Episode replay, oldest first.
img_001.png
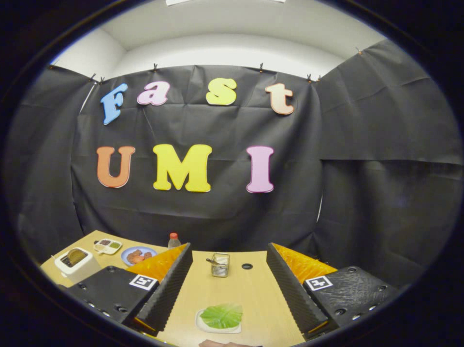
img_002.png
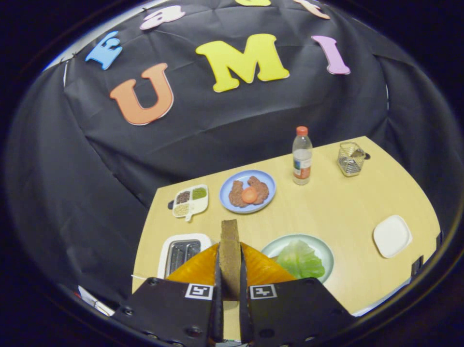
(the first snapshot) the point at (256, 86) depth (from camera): 90.5 cm.
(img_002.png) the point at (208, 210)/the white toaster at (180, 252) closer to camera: The white toaster at (180, 252).
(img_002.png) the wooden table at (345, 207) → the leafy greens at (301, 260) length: 25.2 cm.
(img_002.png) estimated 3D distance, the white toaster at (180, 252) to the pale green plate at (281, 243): 26.1 cm.
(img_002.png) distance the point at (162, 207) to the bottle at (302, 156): 61.5 cm.
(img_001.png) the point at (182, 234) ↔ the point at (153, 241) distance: 23.3 cm.
